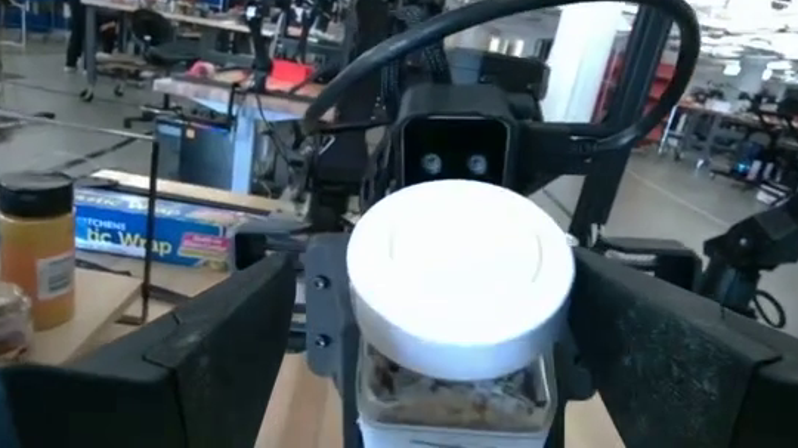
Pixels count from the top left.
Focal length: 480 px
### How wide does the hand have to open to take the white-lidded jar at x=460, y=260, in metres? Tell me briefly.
Somewhere near 0.041 metres.

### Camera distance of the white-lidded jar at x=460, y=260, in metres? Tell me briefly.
Approximately 0.091 metres.

